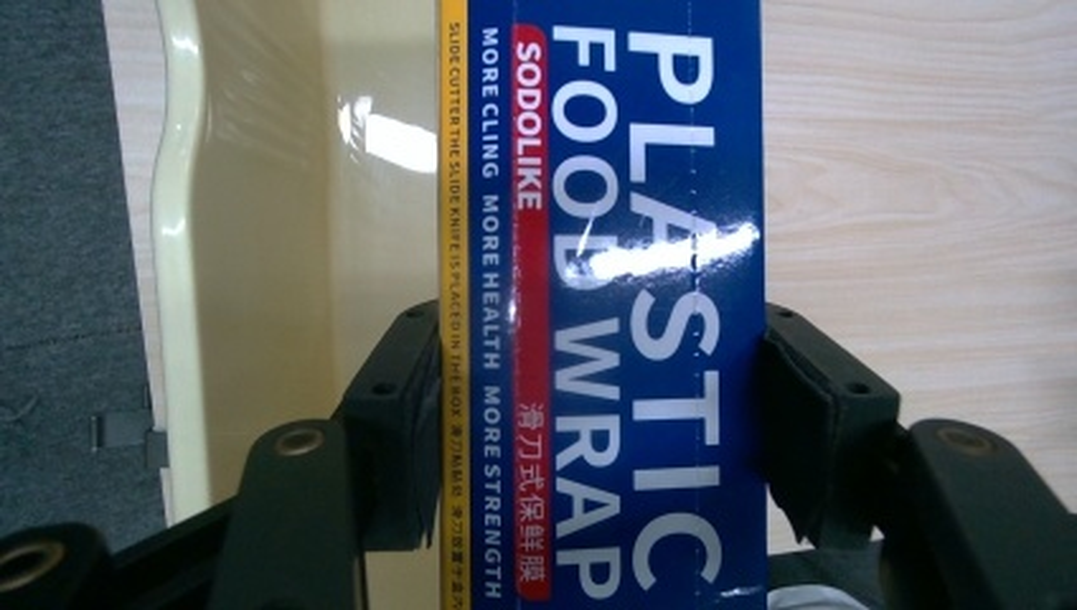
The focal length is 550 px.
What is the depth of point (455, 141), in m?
0.088
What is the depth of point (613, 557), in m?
0.088
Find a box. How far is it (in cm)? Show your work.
Position in the image: (600, 148)
Edges: (443, 305), (763, 305)
Span in the image = 763 - 443 = 320 px
Real span: about 5.3 cm
Depth = focal length * real span / span in the image = 550 * 5.3 / 320 = 9.1 cm
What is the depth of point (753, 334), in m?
0.092
